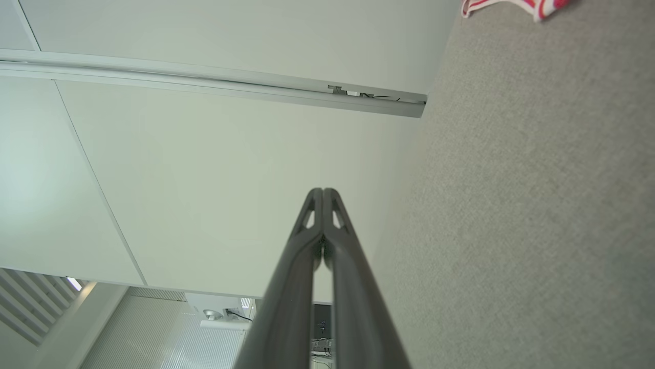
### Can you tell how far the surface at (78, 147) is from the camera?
I'd estimate 0.770 m.

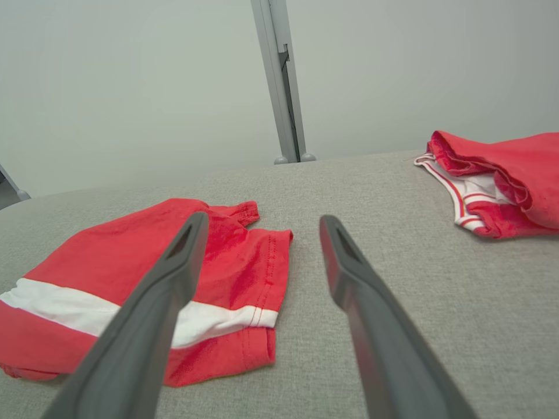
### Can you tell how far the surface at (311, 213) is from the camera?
I'd estimate 0.317 m.

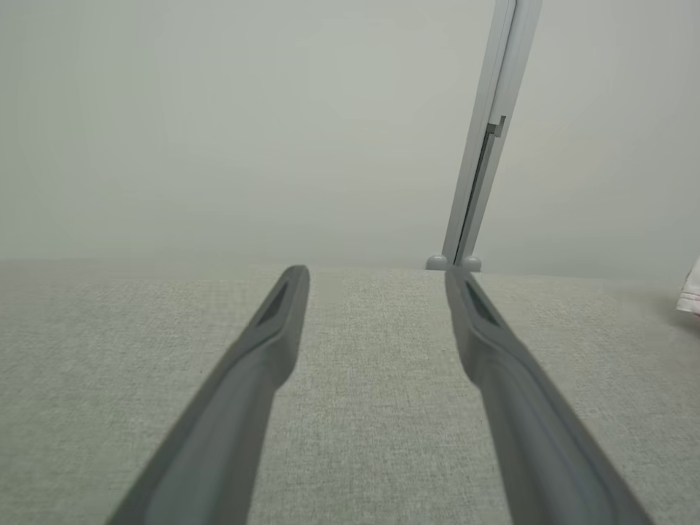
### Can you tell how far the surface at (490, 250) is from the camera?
I'd estimate 0.680 m.

